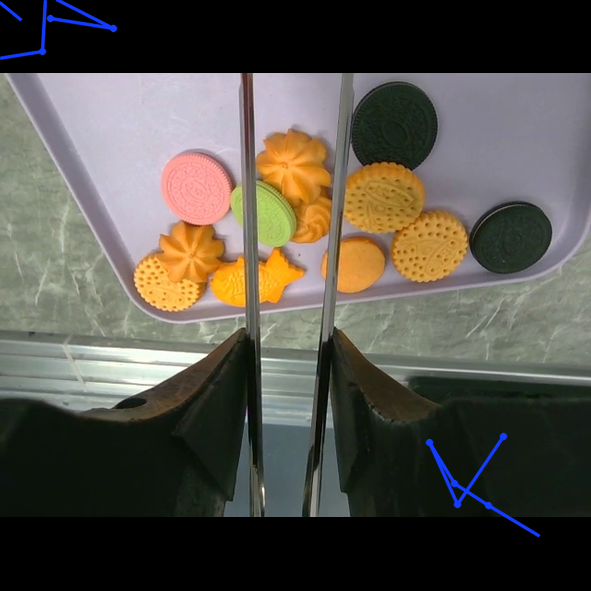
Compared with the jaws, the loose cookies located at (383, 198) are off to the right.
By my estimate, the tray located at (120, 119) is 21 centimetres from the camera.
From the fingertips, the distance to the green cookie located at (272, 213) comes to 9 centimetres.
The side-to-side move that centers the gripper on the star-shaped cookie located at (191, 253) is 7 centimetres left.
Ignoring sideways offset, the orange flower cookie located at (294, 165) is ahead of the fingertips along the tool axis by 10 centimetres.
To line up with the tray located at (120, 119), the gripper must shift left.
